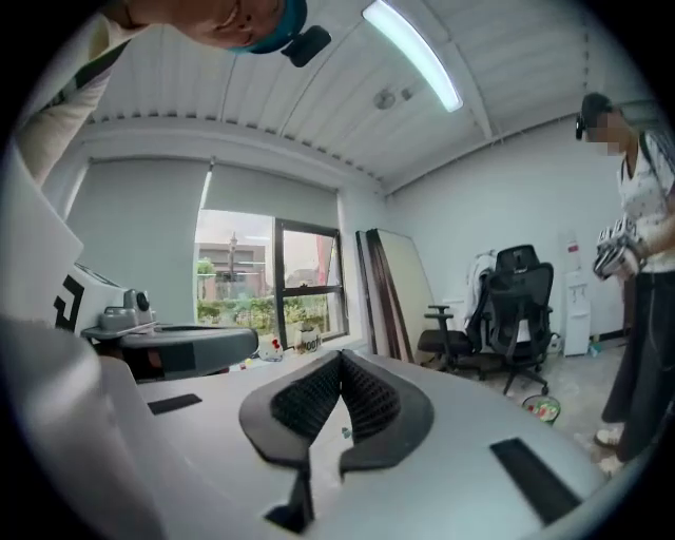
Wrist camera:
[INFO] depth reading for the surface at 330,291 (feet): 7.4
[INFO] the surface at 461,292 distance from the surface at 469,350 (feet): 3.6
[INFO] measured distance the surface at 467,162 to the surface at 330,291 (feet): 9.5
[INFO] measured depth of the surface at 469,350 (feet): 3.7
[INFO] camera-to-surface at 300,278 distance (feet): 6.7
